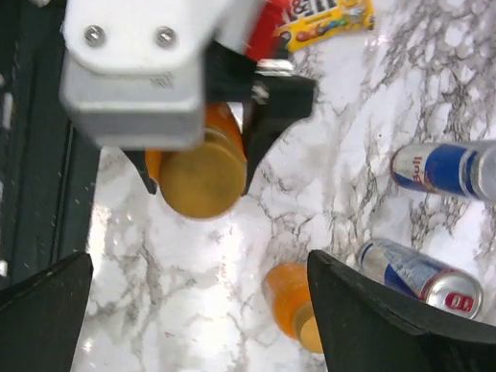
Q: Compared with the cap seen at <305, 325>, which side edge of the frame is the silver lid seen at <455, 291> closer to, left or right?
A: right
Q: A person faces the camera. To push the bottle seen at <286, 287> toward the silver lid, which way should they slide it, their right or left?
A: left
